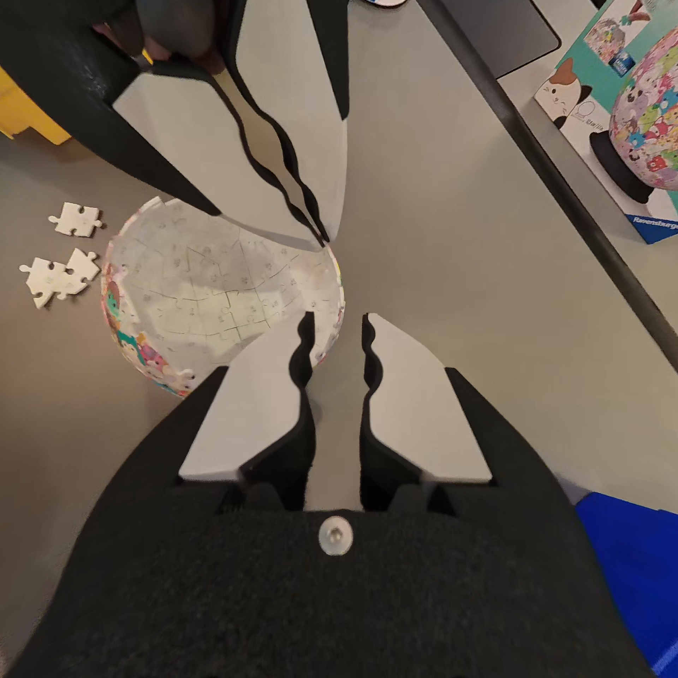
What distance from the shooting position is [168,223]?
0.149 meters

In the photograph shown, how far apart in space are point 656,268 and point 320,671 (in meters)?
0.414

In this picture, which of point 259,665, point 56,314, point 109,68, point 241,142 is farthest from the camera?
point 56,314

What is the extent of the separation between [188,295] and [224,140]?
0.093 m

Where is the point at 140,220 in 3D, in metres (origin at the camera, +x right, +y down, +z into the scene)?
(-0.097, -0.058, 0.139)

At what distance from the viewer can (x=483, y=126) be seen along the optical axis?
0.940ft

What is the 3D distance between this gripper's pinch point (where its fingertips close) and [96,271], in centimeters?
22.8

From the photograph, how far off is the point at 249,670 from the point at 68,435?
0.274 m

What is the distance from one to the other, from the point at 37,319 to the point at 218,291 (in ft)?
0.580

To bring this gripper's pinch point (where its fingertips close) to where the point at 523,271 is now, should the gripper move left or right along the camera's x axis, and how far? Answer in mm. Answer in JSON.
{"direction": "right", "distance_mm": 176}

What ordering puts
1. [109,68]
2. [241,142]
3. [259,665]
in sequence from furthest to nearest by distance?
[241,142]
[109,68]
[259,665]

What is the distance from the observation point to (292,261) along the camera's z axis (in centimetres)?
18.5

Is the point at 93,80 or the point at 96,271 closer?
the point at 93,80

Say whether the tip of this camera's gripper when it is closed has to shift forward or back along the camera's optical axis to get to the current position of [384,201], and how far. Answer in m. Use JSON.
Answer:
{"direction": "forward", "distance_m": 0.126}

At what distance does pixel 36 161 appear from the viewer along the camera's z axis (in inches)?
9.73

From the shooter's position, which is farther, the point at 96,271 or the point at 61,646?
the point at 96,271

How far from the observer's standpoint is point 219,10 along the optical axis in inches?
3.60

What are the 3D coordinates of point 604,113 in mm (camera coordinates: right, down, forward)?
(238, -203, 255)

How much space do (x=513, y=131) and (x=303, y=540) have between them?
1.276ft

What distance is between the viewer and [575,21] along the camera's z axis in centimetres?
31.1

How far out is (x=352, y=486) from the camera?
0.765 feet

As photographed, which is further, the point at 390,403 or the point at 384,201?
the point at 384,201

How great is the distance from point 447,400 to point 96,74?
0.128 m

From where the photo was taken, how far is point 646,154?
24.7 centimetres

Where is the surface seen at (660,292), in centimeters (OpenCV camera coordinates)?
(31.4, -4.6, 27.7)

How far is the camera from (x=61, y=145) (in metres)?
0.250

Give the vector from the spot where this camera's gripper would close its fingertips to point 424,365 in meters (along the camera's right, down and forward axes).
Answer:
(0.029, 0.019, -0.049)
